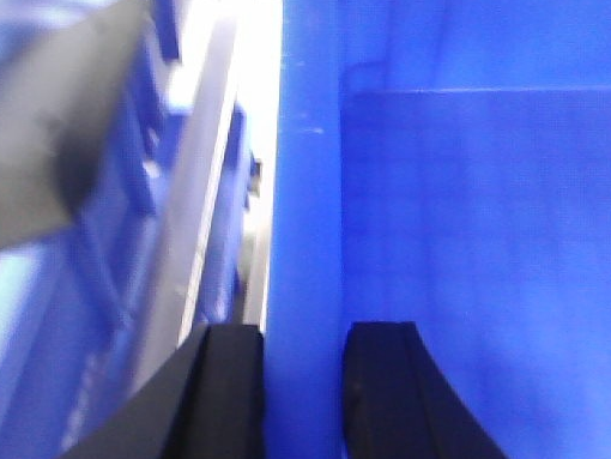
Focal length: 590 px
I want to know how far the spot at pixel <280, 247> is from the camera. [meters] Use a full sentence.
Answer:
Seen from the camera, the spot at pixel <280, 247> lies at a depth of 0.113 m.
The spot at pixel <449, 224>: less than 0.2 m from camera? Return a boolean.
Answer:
false
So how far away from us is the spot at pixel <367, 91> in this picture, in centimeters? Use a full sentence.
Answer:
From where the picture was taken, the spot at pixel <367, 91> is about 32.9 cm away.
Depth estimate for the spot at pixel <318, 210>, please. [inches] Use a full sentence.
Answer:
Looking through the camera, the spot at pixel <318, 210> is about 4.6 in away.
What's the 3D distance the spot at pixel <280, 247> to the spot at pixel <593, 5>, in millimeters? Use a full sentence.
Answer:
The distance of the spot at pixel <280, 247> from the spot at pixel <593, 5> is about 256 mm.
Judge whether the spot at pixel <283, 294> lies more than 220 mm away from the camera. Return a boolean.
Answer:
false
